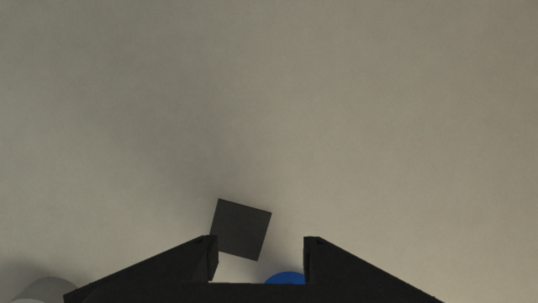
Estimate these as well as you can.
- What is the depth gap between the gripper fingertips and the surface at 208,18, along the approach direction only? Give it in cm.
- approx. 28 centimeters
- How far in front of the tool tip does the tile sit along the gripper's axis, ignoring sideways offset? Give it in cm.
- approx. 29 centimeters
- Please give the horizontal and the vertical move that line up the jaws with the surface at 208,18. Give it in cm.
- left 8 centimeters; up 14 centimeters
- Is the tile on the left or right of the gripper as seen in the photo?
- left
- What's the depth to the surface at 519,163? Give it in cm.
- approx. 42 centimeters
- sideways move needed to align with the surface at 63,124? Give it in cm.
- left 28 centimeters
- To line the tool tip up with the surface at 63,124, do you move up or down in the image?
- up
